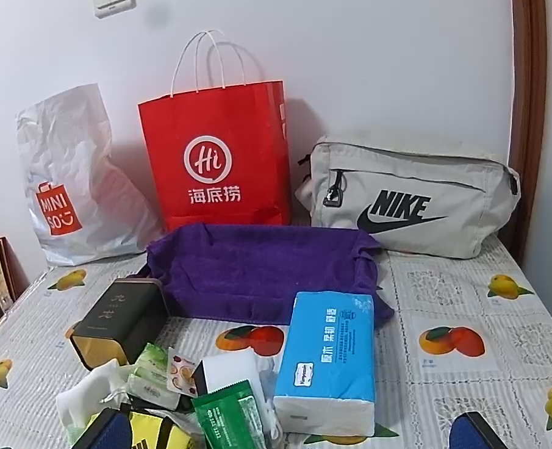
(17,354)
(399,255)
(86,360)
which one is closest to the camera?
(86,360)

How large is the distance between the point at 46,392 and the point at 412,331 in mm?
468

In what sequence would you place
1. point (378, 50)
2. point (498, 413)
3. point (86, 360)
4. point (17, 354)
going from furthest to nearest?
point (378, 50), point (17, 354), point (86, 360), point (498, 413)

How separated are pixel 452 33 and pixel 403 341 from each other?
23.55 inches

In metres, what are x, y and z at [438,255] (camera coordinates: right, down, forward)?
(0.269, 0.043, 0.582)

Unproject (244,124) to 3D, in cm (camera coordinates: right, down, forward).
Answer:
(-5.1, -16.4, 59.4)

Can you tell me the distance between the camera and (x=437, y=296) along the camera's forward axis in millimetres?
483

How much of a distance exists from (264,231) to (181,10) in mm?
474

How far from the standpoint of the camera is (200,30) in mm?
657

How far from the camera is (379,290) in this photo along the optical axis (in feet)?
1.659

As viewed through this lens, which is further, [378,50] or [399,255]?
[378,50]

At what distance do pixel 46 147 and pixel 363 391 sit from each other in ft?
1.982

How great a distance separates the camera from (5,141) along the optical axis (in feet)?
2.481

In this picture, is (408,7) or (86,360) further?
(408,7)

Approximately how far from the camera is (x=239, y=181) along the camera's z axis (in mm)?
634

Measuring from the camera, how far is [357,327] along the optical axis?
1.168 feet

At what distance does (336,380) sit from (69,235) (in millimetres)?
549

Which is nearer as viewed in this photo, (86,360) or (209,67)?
(86,360)

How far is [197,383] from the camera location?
0.339 meters

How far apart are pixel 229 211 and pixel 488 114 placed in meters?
0.561

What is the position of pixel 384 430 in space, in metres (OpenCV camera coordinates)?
(0.102, 0.188, 0.300)

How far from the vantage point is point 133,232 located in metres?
0.663

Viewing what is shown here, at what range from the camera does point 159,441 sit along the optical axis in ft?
0.909
